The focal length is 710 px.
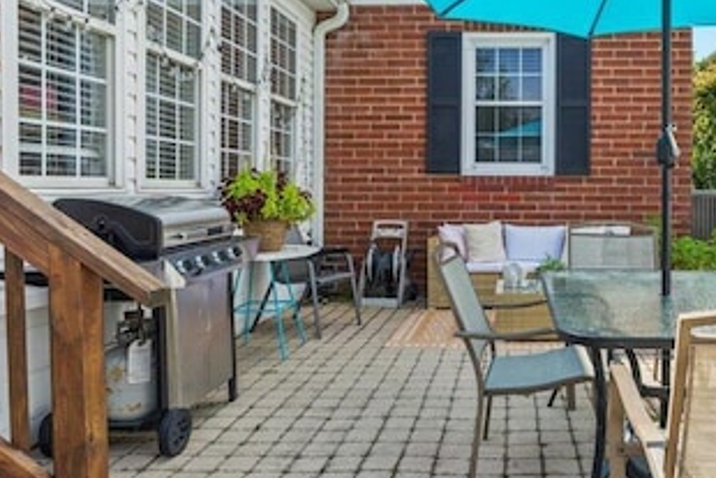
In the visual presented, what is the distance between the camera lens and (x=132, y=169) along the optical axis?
4274mm

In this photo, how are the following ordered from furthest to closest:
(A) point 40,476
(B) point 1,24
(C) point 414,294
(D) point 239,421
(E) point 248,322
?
(C) point 414,294
(E) point 248,322
(D) point 239,421
(B) point 1,24
(A) point 40,476

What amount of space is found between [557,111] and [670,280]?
4123 millimetres

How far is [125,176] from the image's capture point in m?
4.20

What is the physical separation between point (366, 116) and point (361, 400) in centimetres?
390

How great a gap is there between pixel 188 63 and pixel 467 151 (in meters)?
3.11

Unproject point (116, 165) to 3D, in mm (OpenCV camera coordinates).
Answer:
(-1255, -409, 4127)

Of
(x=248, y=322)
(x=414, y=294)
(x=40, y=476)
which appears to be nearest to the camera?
(x=40, y=476)

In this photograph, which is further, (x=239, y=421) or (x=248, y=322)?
(x=248, y=322)

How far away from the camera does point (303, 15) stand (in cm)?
715

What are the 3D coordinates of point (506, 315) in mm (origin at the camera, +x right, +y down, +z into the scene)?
(1093, 552, 5104)

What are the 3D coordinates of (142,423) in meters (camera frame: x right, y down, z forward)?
(-0.94, 0.83, 3.55)

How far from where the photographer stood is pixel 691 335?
1426 mm

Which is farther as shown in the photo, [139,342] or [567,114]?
[567,114]

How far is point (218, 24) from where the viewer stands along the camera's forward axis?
534 cm

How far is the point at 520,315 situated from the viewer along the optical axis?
5.34 m

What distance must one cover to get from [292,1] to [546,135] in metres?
2.75

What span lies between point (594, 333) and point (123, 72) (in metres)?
3.06

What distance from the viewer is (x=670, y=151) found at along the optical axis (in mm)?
2654

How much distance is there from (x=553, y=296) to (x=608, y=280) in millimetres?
576

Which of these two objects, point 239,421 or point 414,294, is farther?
point 414,294

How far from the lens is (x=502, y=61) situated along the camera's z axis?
22.9 feet

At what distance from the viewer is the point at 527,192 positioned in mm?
6947
